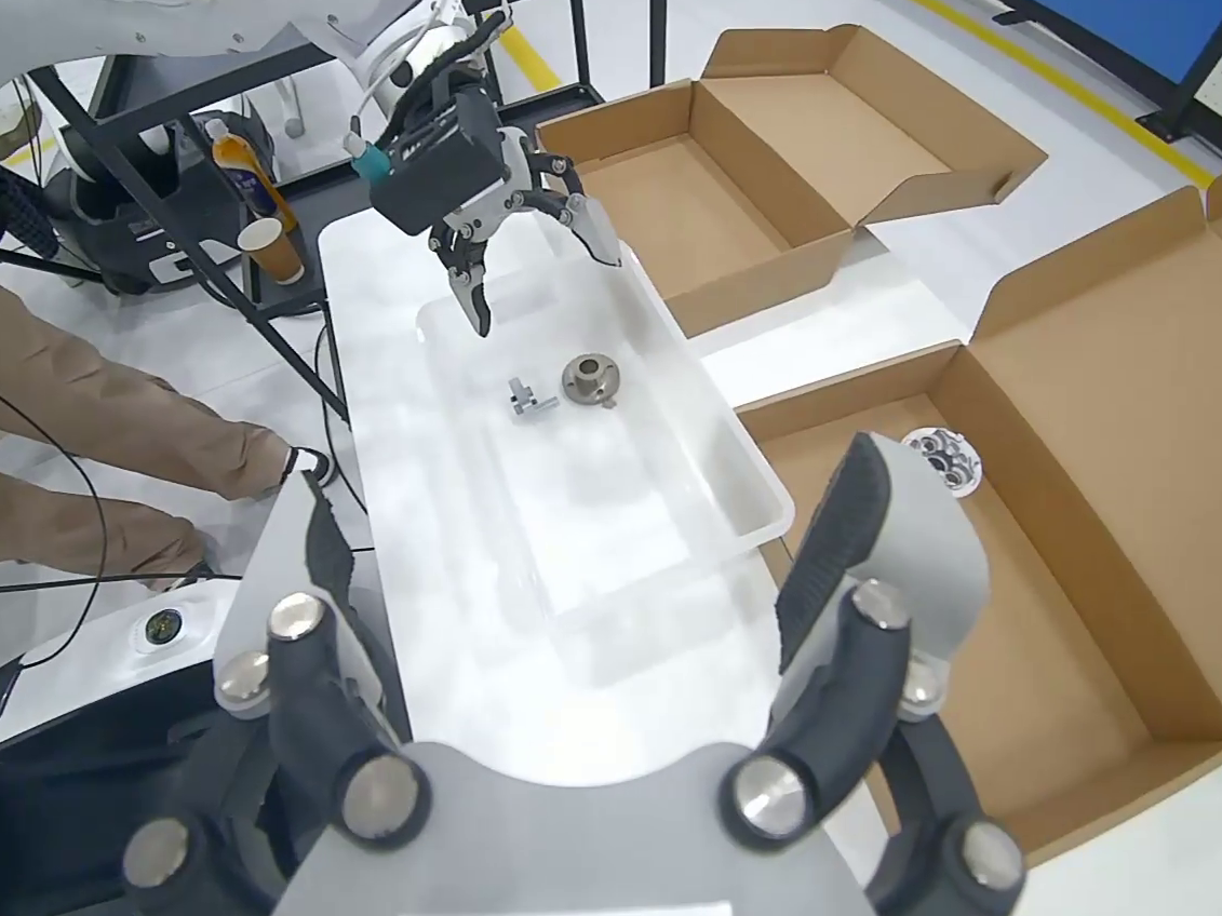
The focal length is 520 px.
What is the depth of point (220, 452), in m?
0.997
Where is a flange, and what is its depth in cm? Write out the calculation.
Pixel: (587, 379)
Edges: (561, 379), (619, 379)
Span in the image = 619 − 561 = 58 px
True span ≈ 5.5 cm
Distance from the camera = focal length × true span ÷ span in the image = 520 × 5.5 ÷ 58 = 49.3 cm
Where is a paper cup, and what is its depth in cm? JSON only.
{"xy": [273, 250], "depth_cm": 81.9}
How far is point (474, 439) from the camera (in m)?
0.474
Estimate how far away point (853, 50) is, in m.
0.658
